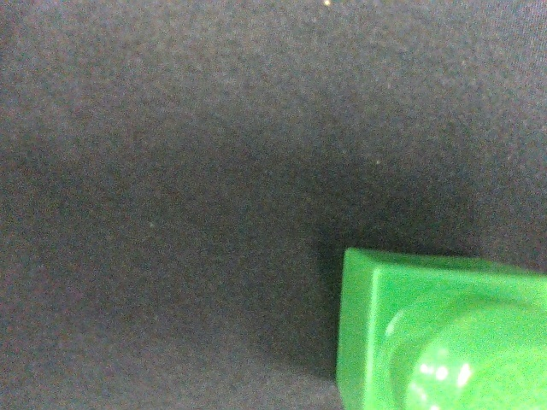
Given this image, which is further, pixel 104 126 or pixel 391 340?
pixel 104 126

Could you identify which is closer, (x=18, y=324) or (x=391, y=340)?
(x=391, y=340)

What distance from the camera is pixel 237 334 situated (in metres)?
0.12

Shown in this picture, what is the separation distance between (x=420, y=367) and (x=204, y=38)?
0.09 m

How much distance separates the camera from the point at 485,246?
0.12 metres

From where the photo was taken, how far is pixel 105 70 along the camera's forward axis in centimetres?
12.1

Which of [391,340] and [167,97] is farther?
[167,97]

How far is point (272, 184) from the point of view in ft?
0.39

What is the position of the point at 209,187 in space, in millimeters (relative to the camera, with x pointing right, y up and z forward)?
(-15, 4, 120)

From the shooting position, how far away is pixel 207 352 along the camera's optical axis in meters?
0.12

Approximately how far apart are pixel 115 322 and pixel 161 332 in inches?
0.42

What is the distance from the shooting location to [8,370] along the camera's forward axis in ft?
0.40

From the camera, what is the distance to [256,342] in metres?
0.12

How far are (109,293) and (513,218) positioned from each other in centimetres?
9.4

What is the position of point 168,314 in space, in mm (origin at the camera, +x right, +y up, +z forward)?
(-24, -25, 120)

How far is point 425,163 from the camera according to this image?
11.9cm

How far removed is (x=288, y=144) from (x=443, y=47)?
0.04 meters

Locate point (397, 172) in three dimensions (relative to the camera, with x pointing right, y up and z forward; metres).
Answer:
(0.028, 0.008, 0.119)

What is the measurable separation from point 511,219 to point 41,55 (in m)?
0.11

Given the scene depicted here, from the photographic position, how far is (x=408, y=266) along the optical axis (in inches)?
3.29

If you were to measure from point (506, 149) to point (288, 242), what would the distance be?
0.05 m
